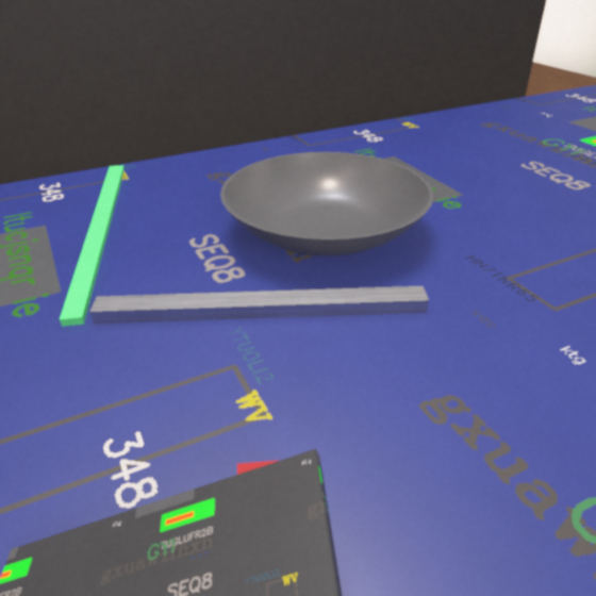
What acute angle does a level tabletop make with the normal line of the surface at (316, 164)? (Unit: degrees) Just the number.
36
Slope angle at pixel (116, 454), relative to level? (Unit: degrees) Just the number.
0
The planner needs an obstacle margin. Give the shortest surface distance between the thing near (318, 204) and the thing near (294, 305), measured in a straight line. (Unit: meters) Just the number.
0.033
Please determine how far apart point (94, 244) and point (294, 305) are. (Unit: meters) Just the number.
0.197
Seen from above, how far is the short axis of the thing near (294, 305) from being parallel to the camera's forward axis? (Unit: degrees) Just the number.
3
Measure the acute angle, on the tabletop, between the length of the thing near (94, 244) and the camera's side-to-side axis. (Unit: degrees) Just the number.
81
